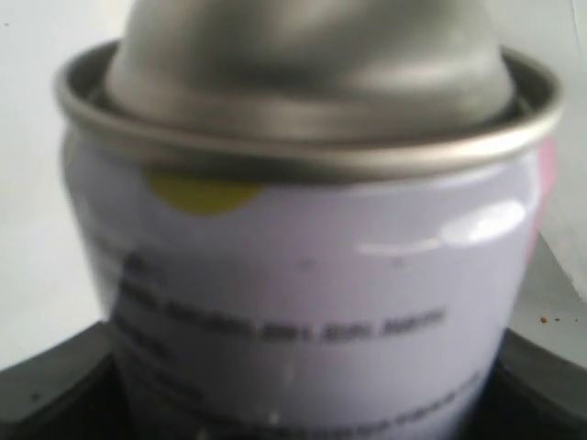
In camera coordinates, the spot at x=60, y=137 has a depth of 22.9 cm.
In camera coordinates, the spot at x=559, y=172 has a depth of 65.6 cm.
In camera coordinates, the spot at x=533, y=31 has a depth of 62.1 cm.
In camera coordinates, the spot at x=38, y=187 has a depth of 21.7 cm.
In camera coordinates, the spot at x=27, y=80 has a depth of 21.8 cm.
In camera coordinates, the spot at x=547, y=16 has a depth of 60.9 cm.
